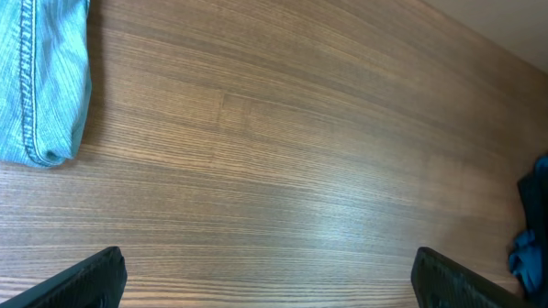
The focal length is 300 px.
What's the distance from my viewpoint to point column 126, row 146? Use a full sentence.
By my estimate, point column 126, row 146 is 31.3 centimetres from the camera.
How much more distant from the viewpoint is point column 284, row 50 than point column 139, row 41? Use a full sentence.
Relative to point column 139, row 41, point column 284, row 50 is further back by 8.2 centimetres.
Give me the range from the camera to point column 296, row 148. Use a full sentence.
From where the picture was taken, point column 296, row 148 is about 40.6 centimetres away.
